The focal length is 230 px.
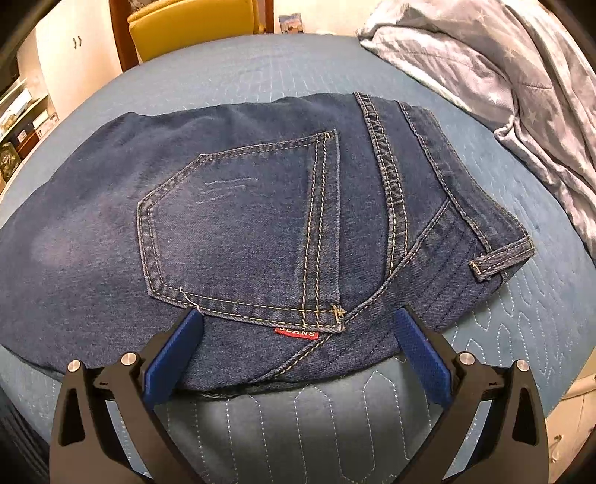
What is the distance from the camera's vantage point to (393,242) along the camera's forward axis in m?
0.11

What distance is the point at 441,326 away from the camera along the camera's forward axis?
0.09m

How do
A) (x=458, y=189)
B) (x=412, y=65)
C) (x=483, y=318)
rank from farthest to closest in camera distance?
(x=412, y=65) → (x=458, y=189) → (x=483, y=318)

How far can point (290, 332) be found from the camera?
0.09 meters

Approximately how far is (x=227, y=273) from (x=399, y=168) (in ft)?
0.40

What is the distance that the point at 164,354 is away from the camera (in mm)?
65

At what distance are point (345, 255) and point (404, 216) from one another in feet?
0.15

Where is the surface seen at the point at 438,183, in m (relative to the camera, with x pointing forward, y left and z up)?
(0.135, -0.096, 0.043)

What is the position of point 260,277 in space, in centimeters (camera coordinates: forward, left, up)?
(10.0, 1.8, -1.5)

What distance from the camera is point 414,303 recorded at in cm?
9.7

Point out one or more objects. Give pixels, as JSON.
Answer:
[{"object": "blue quilted bed", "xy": [522, 335]}]

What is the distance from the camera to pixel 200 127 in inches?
6.09

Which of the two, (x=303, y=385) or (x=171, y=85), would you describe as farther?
(x=171, y=85)

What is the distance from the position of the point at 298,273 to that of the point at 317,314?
0.02 m

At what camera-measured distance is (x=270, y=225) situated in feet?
0.38

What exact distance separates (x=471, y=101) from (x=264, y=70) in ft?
1.35

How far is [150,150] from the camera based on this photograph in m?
0.15

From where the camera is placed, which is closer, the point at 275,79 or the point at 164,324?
the point at 164,324
